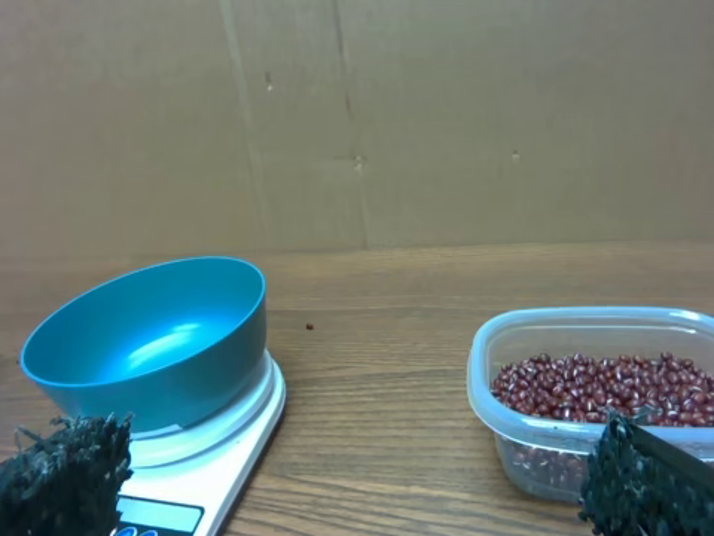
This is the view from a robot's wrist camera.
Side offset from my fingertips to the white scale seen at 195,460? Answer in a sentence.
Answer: I need to move sideways to line up with the white scale seen at 195,460, and the move is 112mm left.
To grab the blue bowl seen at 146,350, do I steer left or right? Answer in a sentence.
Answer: Measured against the claw, the blue bowl seen at 146,350 lies left.
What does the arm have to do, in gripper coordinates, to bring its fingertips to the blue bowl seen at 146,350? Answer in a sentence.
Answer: In the gripper's own frame, the offset from the fingertips to the blue bowl seen at 146,350 is 185mm left, 161mm down and 264mm forward.
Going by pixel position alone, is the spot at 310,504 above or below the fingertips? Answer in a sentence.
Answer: In the shot, the spot at 310,504 is below the fingertips.
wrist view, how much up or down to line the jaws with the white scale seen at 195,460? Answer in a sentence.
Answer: According to the wrist camera, the white scale seen at 195,460 sits relative to the claw's center line at 175mm down.
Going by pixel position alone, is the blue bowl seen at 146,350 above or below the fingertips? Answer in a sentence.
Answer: The blue bowl seen at 146,350 appears above the fingertips in the photo.
